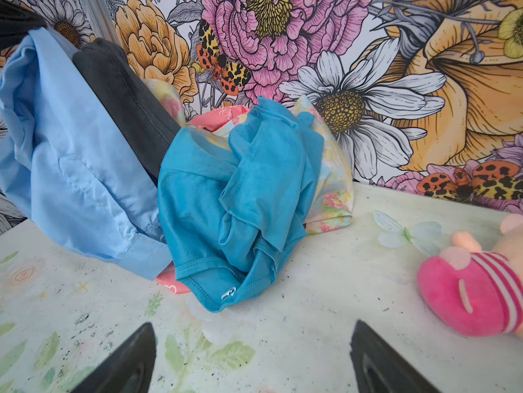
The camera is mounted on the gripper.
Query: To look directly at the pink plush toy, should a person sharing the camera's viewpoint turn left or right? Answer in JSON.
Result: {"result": "right"}
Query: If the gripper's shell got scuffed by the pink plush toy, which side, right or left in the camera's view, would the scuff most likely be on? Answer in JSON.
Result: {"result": "right"}
